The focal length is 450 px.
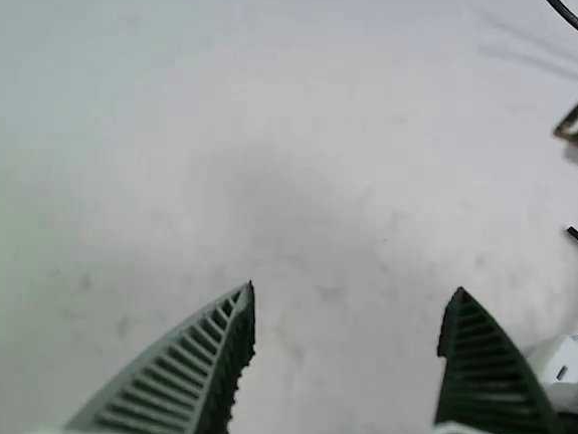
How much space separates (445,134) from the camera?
0.278 m

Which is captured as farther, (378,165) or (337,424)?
(378,165)

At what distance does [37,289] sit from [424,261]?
0.194 meters

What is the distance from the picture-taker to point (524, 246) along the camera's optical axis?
0.797ft

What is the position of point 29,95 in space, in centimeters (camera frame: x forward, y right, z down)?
(28.0, -16.1, -7.5)

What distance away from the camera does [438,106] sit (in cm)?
28.8

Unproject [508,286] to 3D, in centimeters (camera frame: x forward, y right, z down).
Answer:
(23.2, 11.0, 3.5)

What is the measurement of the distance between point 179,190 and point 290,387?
0.392ft

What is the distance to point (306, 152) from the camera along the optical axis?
0.267 m

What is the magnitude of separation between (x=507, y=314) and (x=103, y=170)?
0.226 meters

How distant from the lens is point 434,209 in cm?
25.2

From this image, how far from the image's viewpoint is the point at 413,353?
0.214 metres

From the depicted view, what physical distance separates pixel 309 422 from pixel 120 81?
0.229 m

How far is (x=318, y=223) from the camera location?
244 millimetres

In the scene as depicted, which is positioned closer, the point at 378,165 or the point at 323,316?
the point at 323,316

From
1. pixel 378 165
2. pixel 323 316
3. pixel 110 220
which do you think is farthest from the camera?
pixel 378 165

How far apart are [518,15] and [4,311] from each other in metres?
0.376

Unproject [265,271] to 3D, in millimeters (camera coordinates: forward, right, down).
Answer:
(230, -12, 28)

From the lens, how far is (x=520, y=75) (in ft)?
0.996

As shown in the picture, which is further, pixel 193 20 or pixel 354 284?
pixel 193 20

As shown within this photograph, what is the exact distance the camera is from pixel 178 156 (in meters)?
0.262

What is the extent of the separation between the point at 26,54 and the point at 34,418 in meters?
0.229

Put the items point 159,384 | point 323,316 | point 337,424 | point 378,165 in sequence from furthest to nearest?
point 378,165
point 323,316
point 337,424
point 159,384
